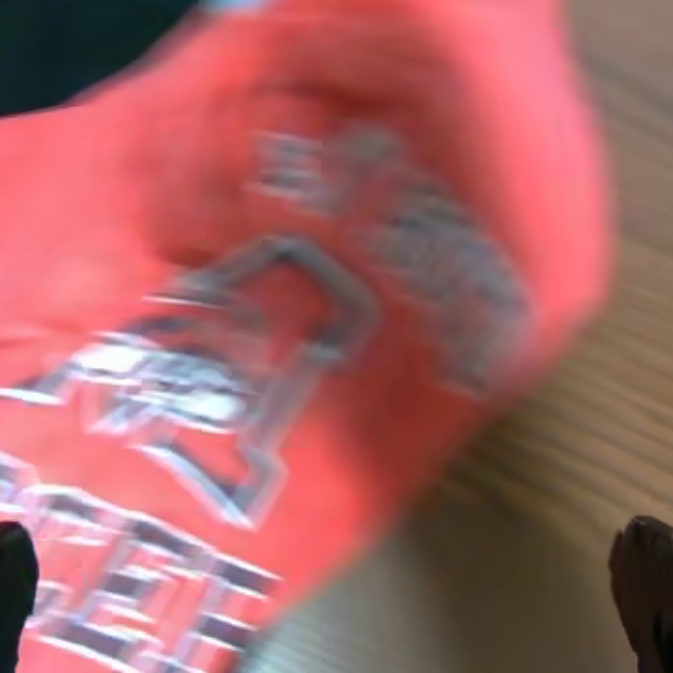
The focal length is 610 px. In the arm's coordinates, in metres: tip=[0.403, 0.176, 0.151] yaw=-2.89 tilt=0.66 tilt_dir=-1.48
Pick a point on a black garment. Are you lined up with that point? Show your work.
Black garment: pixel (25, 49)
Going straight down, the gripper lands at: (275, 496)
Gap right in the picture ≈ -0.113 m
Gap up in the picture ≈ 0.189 m
Picture right, in the arm's axes = (cos(yaw), sin(yaw)) = (cos(-2.89), sin(-2.89)) = (-0.969, -0.249)
Picture up, in the arm's axes = (-sin(yaw), cos(yaw)) = (0.249, -0.969)
Move = gap right × picture right + gap up × picture up = -0.113 × (-0.969, -0.249) + 0.189 × (0.249, -0.969) = (0.157, -0.155) m
Goal = tip + move = (0.403, 0.176) + (0.157, -0.155) = (0.560, 0.021) m
Distance to move = √(0.157² + (-0.155)²) = 0.221 m
Lined up (within 0.02 m)? 0.221 ≥ 0.02, so no
